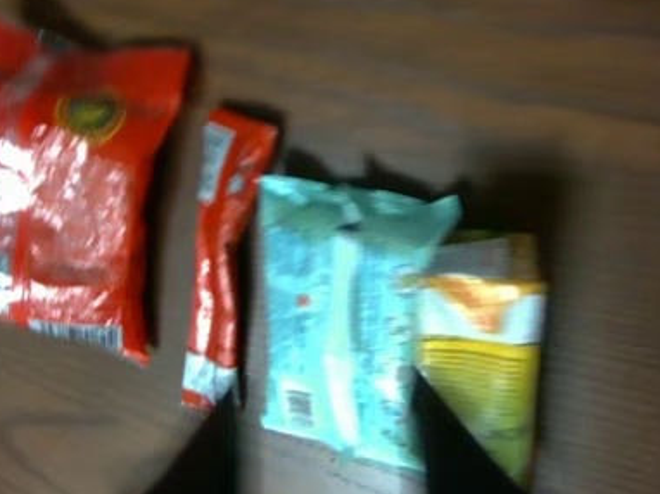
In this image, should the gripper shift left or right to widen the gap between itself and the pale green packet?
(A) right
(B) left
B
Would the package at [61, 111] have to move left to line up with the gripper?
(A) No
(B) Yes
A
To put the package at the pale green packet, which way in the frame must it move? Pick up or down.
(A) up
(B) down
B
